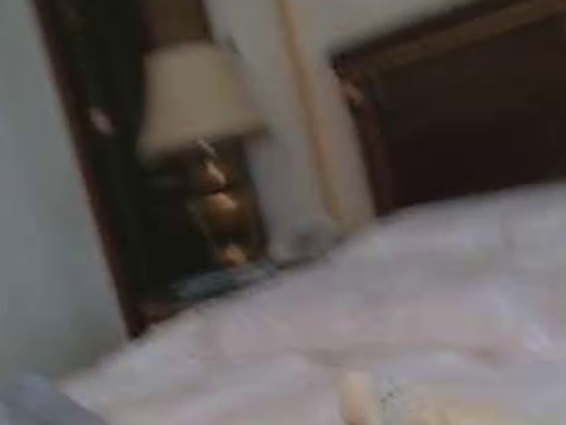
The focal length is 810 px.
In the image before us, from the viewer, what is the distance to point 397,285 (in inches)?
51.43

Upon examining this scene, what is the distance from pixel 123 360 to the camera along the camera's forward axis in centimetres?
165.2

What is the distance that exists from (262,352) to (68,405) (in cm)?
33.3

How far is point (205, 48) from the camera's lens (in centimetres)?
258.9

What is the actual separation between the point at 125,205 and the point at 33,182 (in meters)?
0.40

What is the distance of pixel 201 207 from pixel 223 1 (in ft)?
2.34

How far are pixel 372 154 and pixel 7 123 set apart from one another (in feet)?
6.21

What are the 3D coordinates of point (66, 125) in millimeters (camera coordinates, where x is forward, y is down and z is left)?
(3740, -385, 970)

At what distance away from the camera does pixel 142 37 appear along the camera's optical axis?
12.403 feet

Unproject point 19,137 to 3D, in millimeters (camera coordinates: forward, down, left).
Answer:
(3622, -319, 1144)

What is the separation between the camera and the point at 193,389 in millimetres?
1223

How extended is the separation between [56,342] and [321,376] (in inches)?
108.10

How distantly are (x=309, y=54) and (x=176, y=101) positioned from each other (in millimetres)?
439

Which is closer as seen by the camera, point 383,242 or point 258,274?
point 383,242

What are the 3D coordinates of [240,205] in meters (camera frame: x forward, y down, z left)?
(2.653, -0.020, 0.136)

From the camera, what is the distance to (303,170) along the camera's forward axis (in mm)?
2701

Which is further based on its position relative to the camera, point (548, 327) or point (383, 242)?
point (383, 242)

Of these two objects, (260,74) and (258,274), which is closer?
(258,274)

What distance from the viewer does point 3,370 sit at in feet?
11.35

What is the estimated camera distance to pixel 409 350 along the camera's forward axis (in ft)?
3.43

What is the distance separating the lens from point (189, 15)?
293.3 centimetres

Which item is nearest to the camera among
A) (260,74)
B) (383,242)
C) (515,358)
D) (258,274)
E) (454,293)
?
(515,358)

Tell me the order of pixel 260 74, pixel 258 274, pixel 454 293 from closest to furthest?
1. pixel 454 293
2. pixel 258 274
3. pixel 260 74
